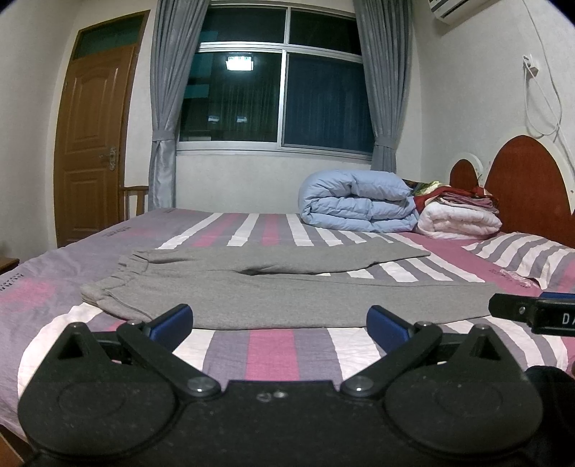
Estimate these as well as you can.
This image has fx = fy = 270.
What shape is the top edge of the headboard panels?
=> Rounded, like an arch
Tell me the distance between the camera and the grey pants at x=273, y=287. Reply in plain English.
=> In this image, the depth of the grey pants at x=273, y=287 is roughly 0.48 meters.
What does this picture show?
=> It shows a bedroom with a large bed, bedding piled on it, a curtained window and a wooden door, with a black gripper in the foreground.
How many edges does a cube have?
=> Twelve edges
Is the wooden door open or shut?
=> The wooden door is shut.
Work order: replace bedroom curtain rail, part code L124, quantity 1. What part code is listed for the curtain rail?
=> L124
